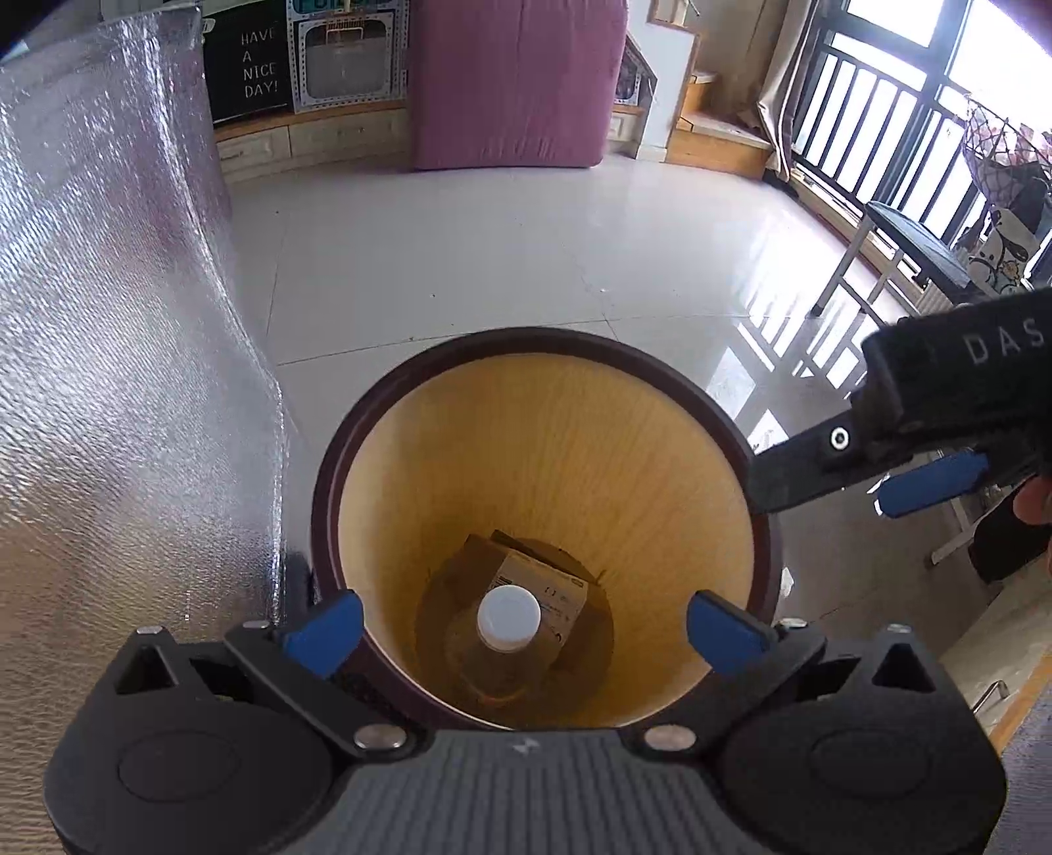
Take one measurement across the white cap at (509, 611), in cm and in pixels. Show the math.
Physical size ≈ 3.5 cm
Endpoints: (497, 651), (518, 586)
Size in pixels = √((518 − 497)² + (651 − 586)²) = 68 px
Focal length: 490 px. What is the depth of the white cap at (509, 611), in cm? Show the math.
Depth = focal length × physical size / size in pixels = 490 × 3.5 / 68 = 25.2 cm
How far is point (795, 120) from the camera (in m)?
1.74
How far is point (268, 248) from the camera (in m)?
1.16
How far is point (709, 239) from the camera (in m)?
1.44
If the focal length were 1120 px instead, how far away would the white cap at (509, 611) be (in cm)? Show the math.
Depth = focal length × physical size / size in pixels = 1120 × 3.5 / 68 = 57.6 cm
